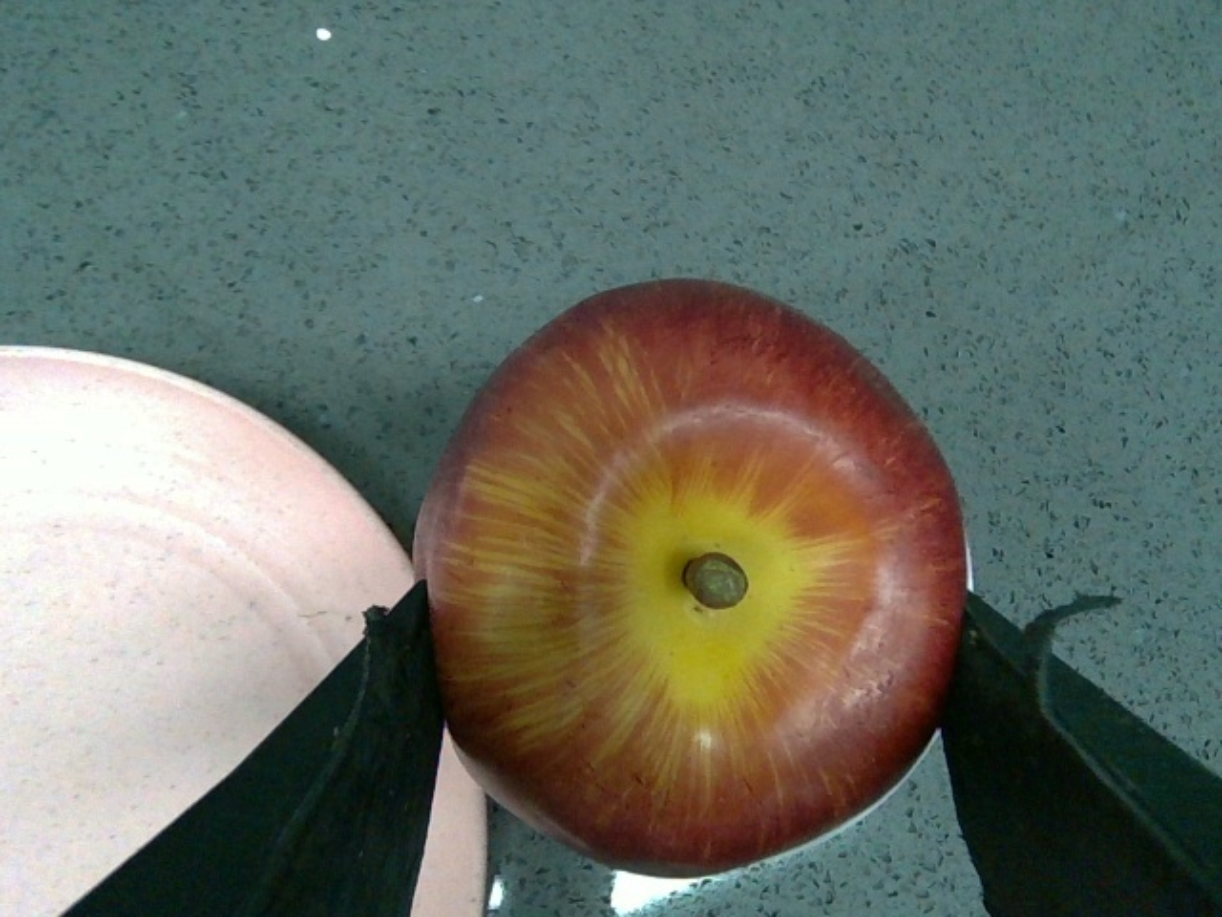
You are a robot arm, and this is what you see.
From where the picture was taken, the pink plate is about 184 millimetres away.
